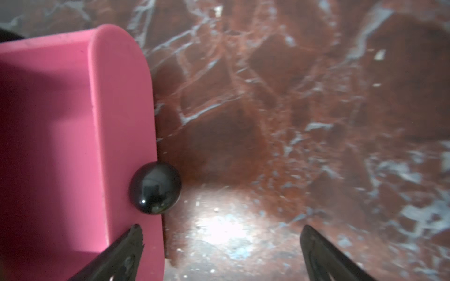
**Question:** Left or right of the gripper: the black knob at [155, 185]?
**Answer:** Confirmed: left.

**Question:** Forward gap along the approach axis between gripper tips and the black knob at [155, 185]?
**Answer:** Close to 7 mm.

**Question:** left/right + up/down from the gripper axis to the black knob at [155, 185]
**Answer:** Move 37 mm left and 27 mm up.

